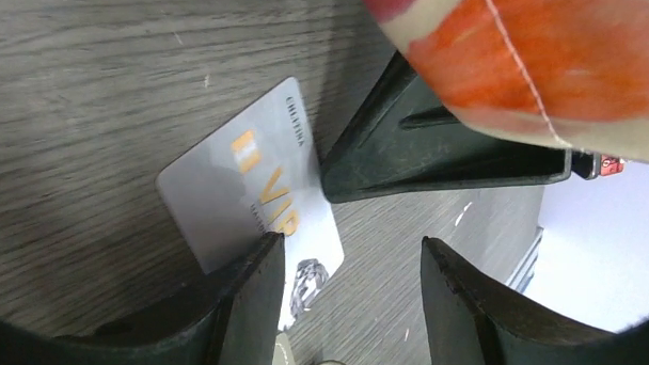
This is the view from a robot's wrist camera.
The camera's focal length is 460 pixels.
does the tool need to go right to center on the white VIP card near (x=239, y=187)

no

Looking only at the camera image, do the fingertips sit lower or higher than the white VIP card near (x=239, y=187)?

lower

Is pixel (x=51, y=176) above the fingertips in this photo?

yes

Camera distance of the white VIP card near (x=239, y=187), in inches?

5.3

